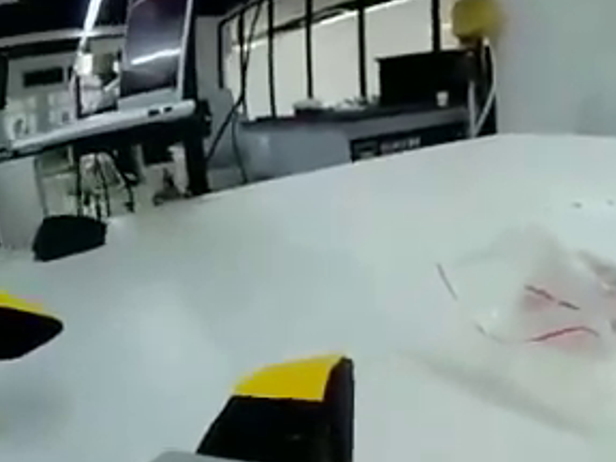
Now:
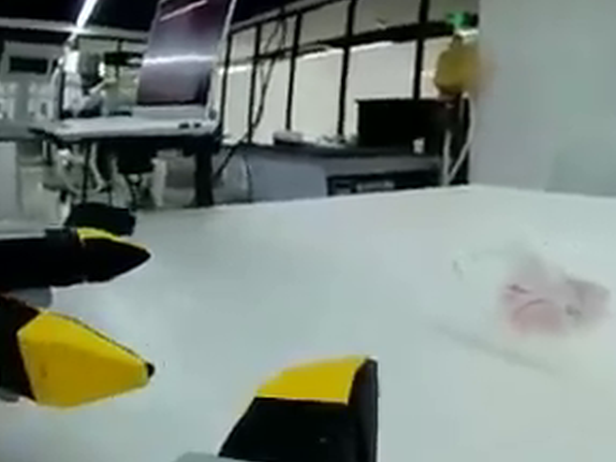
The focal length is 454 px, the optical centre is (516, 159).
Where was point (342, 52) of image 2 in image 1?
[357, 14]
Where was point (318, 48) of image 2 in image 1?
[333, 12]
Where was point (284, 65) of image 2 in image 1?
[300, 34]
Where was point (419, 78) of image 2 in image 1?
[438, 30]
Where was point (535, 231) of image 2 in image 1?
[564, 187]
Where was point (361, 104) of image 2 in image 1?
[382, 62]
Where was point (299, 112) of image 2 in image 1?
[319, 79]
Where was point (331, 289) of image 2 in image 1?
[304, 295]
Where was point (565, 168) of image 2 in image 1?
[595, 110]
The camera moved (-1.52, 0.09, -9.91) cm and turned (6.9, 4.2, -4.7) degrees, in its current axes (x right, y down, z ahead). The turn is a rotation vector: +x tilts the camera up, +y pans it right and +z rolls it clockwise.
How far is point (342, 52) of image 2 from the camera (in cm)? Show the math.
In image 1: (357, 14)
Lens distortion: too large to triangulate
Depth ≈ 446.2 cm
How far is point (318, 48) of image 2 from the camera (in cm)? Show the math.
In image 1: (333, 12)
Lens distortion: too large to triangulate
Depth ≈ 460.5 cm
